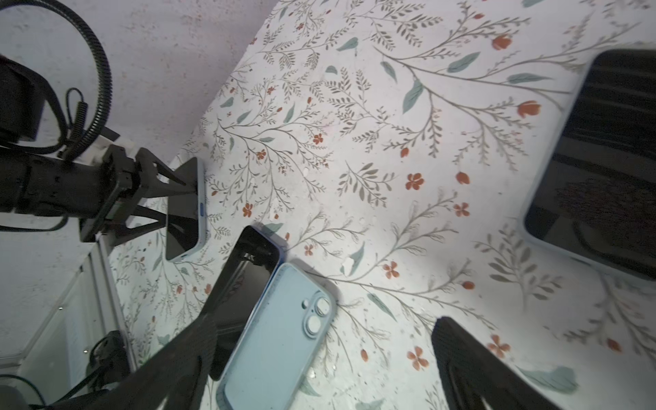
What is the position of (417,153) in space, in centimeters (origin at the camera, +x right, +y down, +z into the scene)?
(8.8, -4.2, 22.3)

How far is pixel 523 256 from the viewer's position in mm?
165

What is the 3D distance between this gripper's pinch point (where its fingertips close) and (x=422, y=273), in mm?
126

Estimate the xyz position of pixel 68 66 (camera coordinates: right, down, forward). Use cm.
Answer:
(-38.1, -18.4, 33.7)

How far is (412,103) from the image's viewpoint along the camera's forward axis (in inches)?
9.52

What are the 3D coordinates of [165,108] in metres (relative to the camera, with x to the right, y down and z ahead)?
(-0.310, -0.163, 0.441)

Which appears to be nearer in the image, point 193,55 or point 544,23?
point 544,23

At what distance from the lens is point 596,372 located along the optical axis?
0.14 metres

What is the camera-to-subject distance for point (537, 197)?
0.536 feet

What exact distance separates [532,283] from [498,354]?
0.05 m

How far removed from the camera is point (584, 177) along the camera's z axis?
0.509ft

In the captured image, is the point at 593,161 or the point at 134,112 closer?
the point at 593,161

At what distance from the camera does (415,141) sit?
0.747 feet

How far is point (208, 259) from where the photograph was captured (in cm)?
30.9

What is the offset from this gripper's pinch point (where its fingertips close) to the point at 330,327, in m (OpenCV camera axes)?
(0.005, 0.060, 0.116)

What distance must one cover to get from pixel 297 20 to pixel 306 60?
10.1 cm

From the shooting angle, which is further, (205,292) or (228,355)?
(205,292)

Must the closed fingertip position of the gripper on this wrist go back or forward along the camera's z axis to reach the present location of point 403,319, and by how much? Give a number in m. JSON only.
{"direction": "forward", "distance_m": 0.092}

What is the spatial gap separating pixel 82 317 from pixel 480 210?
0.62 m

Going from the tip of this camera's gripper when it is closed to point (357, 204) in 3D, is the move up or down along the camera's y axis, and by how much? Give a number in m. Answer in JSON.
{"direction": "up", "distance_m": 0.046}

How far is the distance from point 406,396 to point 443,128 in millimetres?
213

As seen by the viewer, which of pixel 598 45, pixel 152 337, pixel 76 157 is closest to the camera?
pixel 598 45

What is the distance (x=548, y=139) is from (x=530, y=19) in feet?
0.39

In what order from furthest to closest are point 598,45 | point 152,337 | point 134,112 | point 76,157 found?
point 134,112 > point 152,337 > point 76,157 > point 598,45

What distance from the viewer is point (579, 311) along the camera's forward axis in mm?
145

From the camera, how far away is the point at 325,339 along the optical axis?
0.21m

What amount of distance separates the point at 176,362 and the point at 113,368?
0.38 meters
